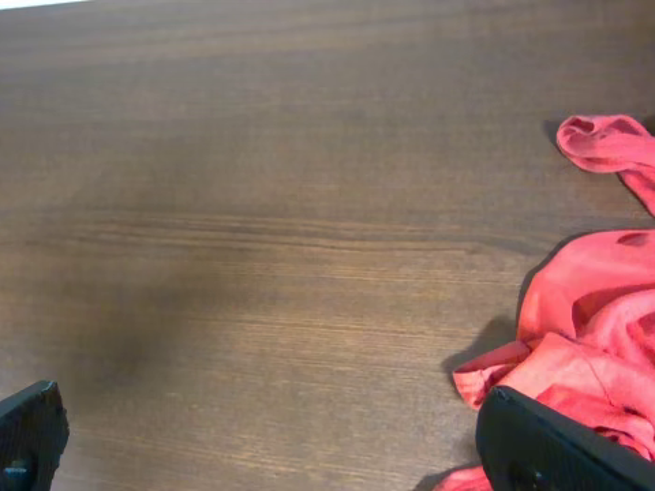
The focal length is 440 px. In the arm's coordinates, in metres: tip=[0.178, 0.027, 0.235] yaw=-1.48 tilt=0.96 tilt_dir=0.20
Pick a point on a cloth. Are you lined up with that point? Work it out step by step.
Cloth: pixel (607, 356)
Going straight down, the gripper lands at: (327, 470)
Error right in the image ≈ 0.181 m
Error up in the image ≈ 0.062 m
Image right, in the arm's axes = (cos(yaw), sin(yaw)) = (cos(-1.48), sin(-1.48)) = (0.091, -0.996)
Image up, in the arm's axes = (-sin(yaw), cos(yaw)) = (0.996, 0.091)
Move = error right × image right + error up × image up = 0.181 × (0.091, -0.996) + 0.062 × (0.996, 0.091) = (0.078, -0.175) m
New position = tip + move = (0.178, 0.027) + (0.078, -0.175) = (0.256, -0.148) m
Distance to move = √(0.078² + (-0.175)²) = 0.192 m
Lined up (within 0.02 m)? 0.192 ≥ 0.02, so no
